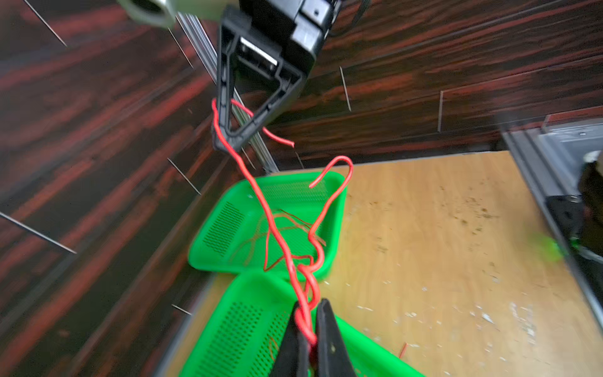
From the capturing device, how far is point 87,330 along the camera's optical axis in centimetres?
35.8

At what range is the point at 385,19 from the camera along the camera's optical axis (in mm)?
444

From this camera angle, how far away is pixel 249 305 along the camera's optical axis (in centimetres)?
38.1

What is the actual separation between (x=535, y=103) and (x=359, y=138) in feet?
1.331

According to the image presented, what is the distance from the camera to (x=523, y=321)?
31.1 centimetres

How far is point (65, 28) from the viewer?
13.72 inches

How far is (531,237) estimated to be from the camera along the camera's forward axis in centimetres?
37.7

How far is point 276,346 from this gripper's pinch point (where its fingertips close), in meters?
0.360

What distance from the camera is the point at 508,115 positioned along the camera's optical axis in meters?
0.516

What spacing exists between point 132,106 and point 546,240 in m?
0.811

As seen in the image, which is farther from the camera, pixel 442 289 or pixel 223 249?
pixel 223 249

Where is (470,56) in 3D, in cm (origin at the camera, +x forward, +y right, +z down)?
(45.3, 34.1, -27.2)

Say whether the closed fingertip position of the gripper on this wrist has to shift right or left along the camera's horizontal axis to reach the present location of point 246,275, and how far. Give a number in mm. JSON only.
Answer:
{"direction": "left", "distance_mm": 116}

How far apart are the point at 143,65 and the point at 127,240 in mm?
345

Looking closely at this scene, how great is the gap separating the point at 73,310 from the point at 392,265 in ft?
1.831

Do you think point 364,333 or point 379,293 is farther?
point 379,293

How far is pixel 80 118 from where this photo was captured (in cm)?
35.8

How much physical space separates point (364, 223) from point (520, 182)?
33.8 centimetres

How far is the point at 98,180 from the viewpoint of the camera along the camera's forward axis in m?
0.374

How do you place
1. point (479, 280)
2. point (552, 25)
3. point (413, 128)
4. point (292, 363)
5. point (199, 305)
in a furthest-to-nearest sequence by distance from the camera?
point (413, 128), point (199, 305), point (552, 25), point (479, 280), point (292, 363)

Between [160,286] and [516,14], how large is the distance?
34.56 inches

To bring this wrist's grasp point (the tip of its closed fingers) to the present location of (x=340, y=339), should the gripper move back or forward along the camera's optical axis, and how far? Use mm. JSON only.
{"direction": "back", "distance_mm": 26}

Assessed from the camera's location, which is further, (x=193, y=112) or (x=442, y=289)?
(x=193, y=112)

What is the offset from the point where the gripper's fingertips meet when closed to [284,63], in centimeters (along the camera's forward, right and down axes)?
(5.7, -1.8, -13.7)

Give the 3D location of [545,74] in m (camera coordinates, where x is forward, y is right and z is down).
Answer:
(0.445, 0.494, -0.232)

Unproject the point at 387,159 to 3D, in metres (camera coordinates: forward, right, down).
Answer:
(0.690, 0.247, -0.100)

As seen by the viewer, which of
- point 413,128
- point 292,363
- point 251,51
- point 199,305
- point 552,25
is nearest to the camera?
point 292,363
